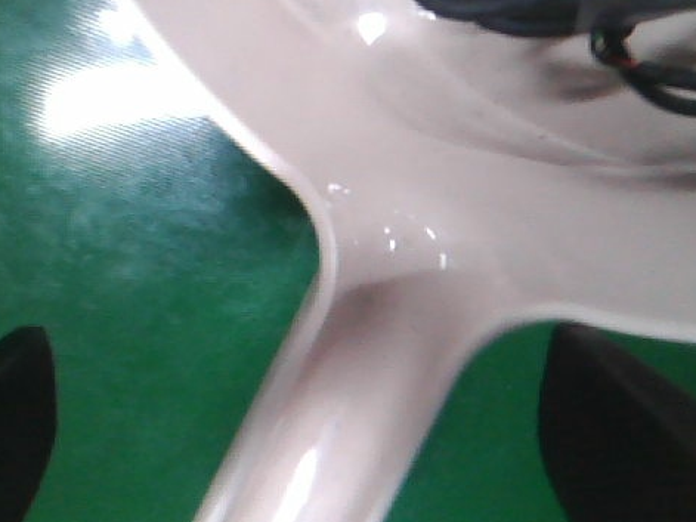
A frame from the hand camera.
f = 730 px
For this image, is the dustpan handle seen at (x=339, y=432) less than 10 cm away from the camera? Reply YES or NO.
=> NO.
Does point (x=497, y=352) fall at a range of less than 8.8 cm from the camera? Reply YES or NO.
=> NO.
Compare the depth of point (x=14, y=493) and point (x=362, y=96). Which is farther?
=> Point (x=362, y=96).
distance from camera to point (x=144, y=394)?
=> 21.4 cm.
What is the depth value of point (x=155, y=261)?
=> 19.6 cm.
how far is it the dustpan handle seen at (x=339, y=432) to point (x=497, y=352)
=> 4.7 cm.
